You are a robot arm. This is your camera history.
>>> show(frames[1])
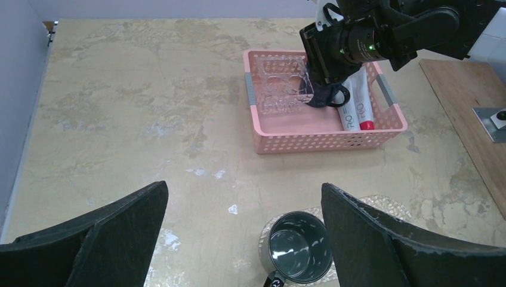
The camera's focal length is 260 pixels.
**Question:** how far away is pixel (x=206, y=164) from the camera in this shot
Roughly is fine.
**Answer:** 478 millimeters.

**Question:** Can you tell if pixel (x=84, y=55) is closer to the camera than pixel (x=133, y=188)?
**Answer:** No.

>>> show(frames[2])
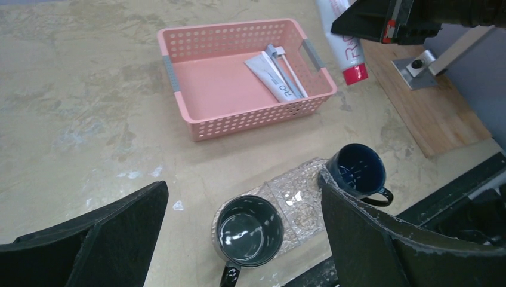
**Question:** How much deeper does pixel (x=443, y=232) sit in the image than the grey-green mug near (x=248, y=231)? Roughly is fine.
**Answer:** 79 millimeters.

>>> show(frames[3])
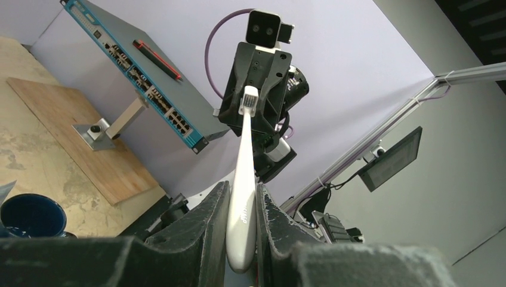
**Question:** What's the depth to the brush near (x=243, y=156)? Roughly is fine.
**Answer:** 171 millimeters.

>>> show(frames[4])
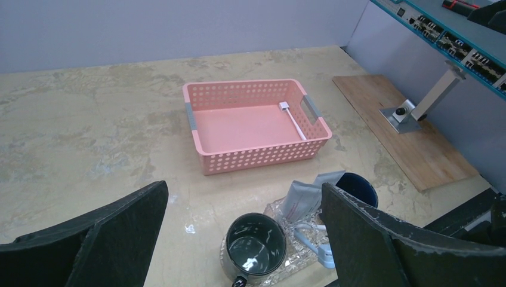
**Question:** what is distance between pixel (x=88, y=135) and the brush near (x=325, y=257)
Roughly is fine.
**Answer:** 521 millimeters.

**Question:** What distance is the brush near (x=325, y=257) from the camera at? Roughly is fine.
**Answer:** 317 millimeters.

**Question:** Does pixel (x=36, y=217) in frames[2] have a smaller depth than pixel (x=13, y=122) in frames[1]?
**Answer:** Yes.

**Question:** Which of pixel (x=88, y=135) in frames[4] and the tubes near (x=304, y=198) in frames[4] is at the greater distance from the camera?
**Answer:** Pixel (x=88, y=135) in frames[4].

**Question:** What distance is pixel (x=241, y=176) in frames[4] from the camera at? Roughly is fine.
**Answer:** 551 millimeters.

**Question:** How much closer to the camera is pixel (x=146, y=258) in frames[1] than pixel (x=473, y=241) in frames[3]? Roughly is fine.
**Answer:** 2004 millimeters.

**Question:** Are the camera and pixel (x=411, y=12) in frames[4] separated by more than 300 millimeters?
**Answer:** Yes.

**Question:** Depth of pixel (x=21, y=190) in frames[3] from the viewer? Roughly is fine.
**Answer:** 502 millimeters.

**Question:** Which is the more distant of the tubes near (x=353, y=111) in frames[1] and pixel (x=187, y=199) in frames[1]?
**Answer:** The tubes near (x=353, y=111) in frames[1].

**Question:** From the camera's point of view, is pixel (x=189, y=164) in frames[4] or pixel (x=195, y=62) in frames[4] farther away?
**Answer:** Pixel (x=195, y=62) in frames[4].

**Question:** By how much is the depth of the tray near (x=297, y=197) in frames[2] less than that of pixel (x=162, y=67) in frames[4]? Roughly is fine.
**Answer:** 362 millimeters.

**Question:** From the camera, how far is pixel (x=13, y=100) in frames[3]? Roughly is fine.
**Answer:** 648 millimeters.

